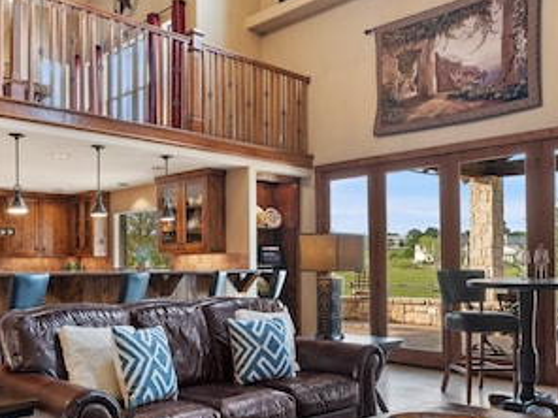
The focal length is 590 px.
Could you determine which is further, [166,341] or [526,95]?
[526,95]

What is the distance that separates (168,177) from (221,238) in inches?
44.6

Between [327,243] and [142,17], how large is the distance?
570cm

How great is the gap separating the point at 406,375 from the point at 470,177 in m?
2.13

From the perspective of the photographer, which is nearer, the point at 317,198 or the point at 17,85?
the point at 17,85

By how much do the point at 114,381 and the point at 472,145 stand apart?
472 centimetres

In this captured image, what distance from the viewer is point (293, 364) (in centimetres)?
342

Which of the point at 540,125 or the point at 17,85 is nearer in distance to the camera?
the point at 17,85

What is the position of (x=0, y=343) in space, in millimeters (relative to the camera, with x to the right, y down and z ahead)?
(-1372, 665, 2747)

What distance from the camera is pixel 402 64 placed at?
689 cm

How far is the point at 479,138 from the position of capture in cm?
625

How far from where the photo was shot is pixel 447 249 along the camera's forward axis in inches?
251

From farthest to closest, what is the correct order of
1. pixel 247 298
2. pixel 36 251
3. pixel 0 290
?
1. pixel 36 251
2. pixel 0 290
3. pixel 247 298

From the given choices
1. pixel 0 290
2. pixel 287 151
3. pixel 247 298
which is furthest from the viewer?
pixel 287 151

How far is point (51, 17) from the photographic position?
522cm

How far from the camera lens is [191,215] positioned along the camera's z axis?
7.29 m

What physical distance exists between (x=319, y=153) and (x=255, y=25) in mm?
2127

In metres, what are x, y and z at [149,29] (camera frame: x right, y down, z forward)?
(-1.32, -1.80, 6.04)

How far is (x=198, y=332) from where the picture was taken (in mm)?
3353

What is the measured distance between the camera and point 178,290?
19.3 ft

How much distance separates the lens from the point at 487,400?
4.89 meters

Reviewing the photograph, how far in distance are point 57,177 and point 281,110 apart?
3120mm

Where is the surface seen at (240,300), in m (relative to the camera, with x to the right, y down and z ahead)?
(-0.26, 0.60, 3.79)
